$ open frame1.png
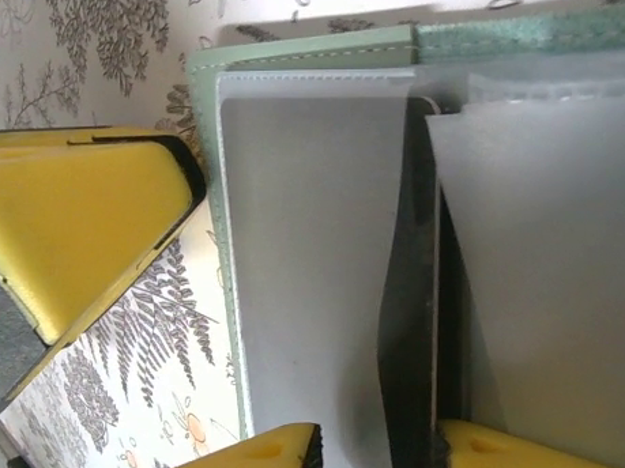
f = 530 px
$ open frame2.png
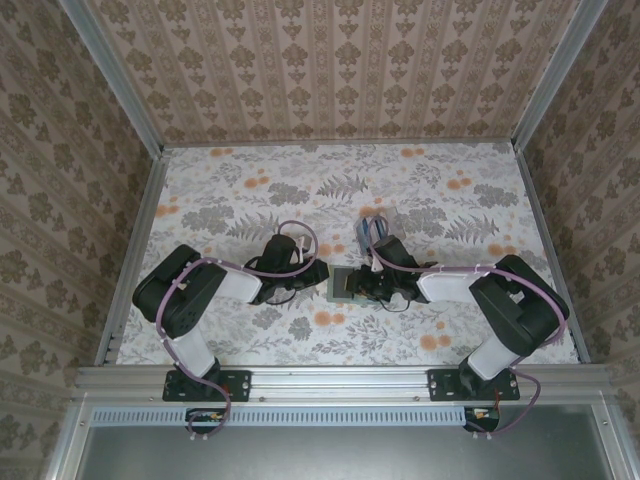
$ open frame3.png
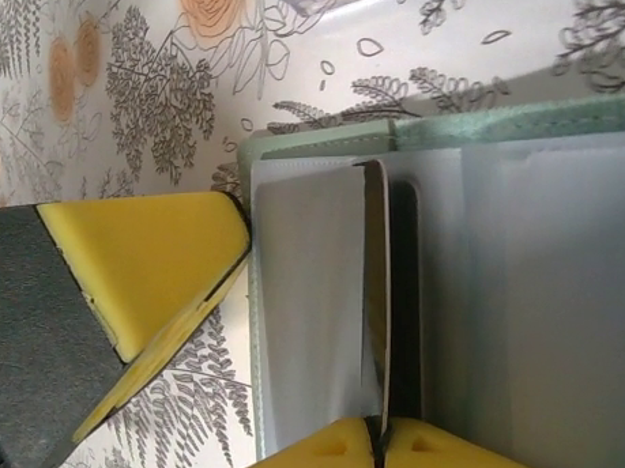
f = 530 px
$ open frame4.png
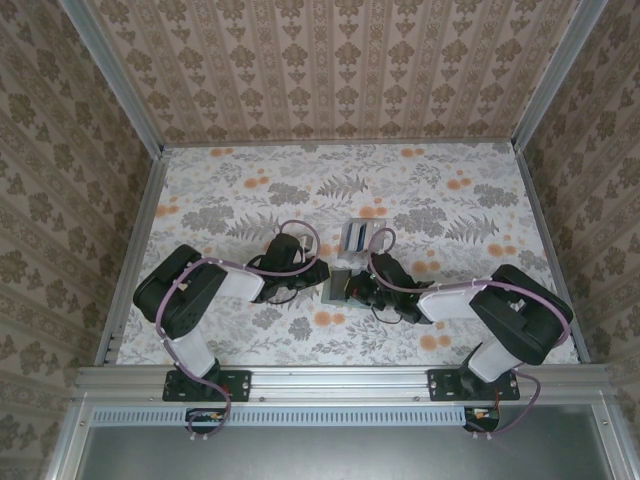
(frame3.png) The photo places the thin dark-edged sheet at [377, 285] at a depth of 9 cm.
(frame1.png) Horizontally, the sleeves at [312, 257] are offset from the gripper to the left.
